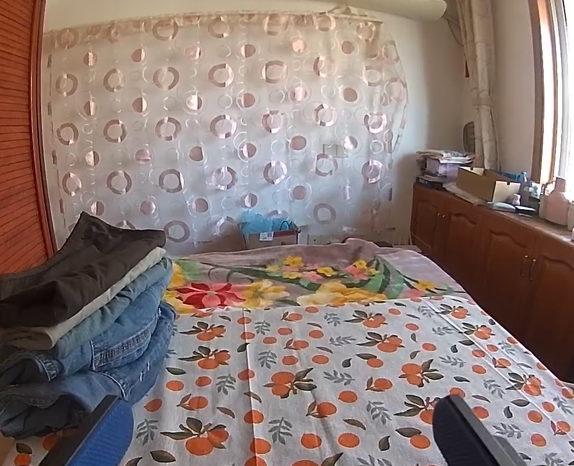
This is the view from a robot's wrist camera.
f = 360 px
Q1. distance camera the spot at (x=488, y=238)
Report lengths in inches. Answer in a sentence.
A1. The distance between the lens and the spot at (x=488, y=238) is 64.6 in.

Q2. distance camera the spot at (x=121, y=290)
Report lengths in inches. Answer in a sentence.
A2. The distance between the lens and the spot at (x=121, y=290) is 13.3 in.

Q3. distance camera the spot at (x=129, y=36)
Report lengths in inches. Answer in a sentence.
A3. The distance between the lens and the spot at (x=129, y=36) is 68.6 in.

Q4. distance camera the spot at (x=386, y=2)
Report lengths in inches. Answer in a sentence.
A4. The distance between the lens and the spot at (x=386, y=2) is 73.2 in.

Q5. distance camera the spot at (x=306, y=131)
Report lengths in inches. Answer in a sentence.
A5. The distance between the lens and the spot at (x=306, y=131) is 82.8 in.

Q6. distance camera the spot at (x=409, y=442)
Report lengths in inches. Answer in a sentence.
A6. The distance between the lens and the spot at (x=409, y=442) is 11.1 in.

